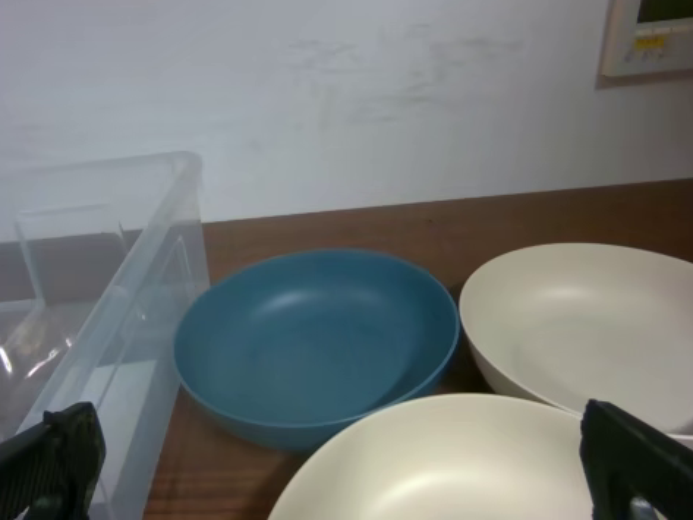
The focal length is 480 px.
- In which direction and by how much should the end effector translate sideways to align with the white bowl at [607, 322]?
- right 219 mm
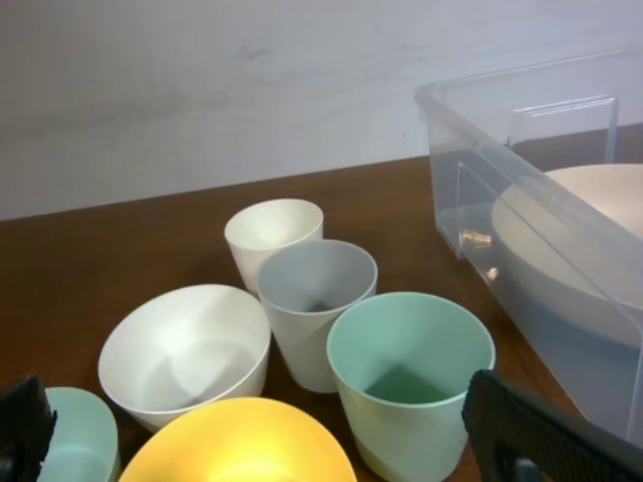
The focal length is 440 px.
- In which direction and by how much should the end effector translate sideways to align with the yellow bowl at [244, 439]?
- left 10 mm
